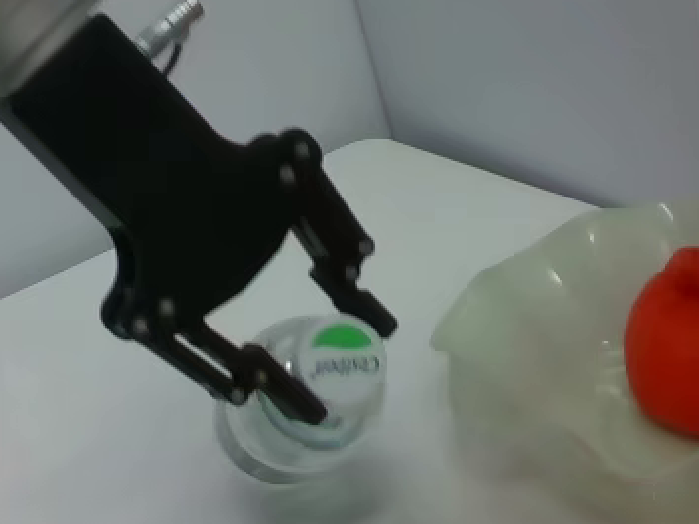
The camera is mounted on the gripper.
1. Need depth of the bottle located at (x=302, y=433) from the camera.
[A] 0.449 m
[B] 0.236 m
A
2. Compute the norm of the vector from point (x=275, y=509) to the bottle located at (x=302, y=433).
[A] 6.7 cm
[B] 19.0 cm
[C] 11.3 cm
C
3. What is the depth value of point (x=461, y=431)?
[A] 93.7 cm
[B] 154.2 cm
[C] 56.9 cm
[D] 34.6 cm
C
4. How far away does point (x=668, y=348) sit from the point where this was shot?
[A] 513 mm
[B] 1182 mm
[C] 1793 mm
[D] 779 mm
A
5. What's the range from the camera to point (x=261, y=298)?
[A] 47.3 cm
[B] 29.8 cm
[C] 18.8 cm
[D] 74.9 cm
D
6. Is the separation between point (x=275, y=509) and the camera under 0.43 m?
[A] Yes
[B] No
B
